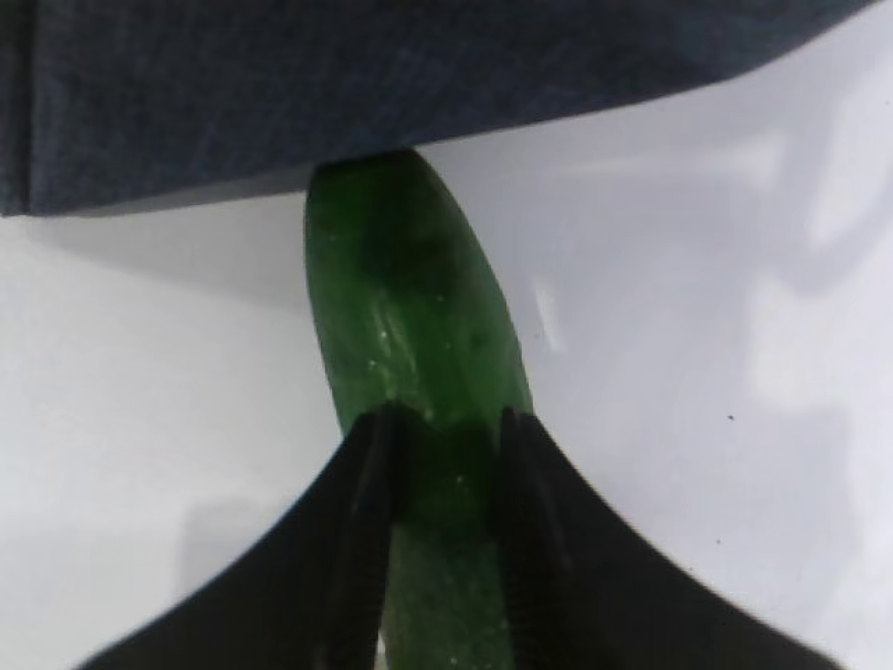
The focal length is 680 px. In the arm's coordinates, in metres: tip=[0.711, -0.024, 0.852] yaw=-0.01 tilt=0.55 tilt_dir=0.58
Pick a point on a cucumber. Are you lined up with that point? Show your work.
Cucumber: at (406, 309)
Where the gripper would land: (443, 453)
Gap right in the picture ≈ -0.008 m
Gap up in the picture ≈ 0.027 m
Picture right, in the arm's axes = (cos(yaw), sin(yaw)) = (cos(-0.01), sin(-0.01)) = (1.000, -0.010)
Picture up, in the arm's axes = (-sin(yaw), cos(yaw)) = (0.010, 1.000)
Move = gap right × picture right + gap up × picture up = -0.008 × (1.000, -0.010) + 0.027 × (0.010, 1.000) = (-0.008, 0.027) m
Target = tip + move = (0.711, -0.024) + (-0.008, 0.027) = (0.703, 0.003) m
Distance to move = √((-0.008)² + 0.027²) = 0.028 m
Lined up (within 0.02 m)? 0.028 ≥ 0.02, so no
